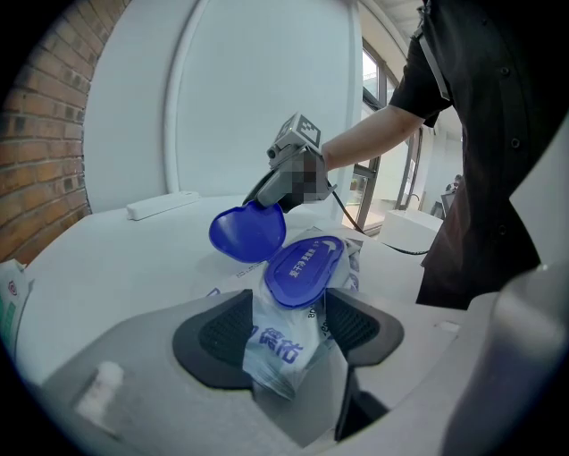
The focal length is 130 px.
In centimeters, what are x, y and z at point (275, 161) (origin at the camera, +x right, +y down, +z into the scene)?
(-1.7, -12.5, 23.5)

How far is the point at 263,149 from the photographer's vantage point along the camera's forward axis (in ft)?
1.751

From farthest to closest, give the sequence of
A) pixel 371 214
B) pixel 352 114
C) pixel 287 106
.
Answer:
pixel 371 214, pixel 352 114, pixel 287 106

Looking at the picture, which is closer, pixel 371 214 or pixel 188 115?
pixel 188 115

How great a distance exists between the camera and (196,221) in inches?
11.39

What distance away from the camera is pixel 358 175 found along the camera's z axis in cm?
132.4

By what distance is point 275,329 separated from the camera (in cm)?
7.4

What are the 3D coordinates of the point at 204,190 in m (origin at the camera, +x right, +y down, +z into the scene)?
(-0.325, -0.152, 0.487)

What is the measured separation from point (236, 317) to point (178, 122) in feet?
2.003

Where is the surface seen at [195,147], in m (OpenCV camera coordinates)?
(-0.334, -0.298, 0.401)

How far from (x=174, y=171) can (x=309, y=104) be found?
67.7cm

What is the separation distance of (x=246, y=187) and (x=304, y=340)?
59.1cm

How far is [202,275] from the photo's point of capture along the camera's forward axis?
0.148m

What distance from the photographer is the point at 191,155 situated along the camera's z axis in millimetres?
407

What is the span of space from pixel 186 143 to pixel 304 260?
22.44 inches

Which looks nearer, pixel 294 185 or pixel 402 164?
pixel 294 185

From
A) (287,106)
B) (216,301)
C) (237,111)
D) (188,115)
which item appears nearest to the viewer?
(216,301)

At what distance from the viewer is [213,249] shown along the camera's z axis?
0.663 ft

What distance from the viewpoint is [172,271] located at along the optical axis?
0.143m

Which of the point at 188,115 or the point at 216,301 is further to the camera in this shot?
the point at 188,115

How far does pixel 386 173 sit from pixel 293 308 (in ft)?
7.874

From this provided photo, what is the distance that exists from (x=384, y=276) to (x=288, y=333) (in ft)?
0.619

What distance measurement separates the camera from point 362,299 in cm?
6.7
